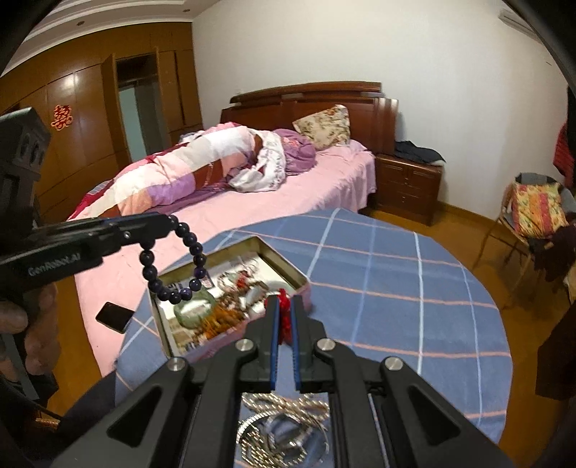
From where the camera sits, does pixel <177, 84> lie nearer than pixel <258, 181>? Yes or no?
No
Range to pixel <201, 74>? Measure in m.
2.30 m
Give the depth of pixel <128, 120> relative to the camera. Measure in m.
2.38 m
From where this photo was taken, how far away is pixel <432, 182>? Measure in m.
1.25 m
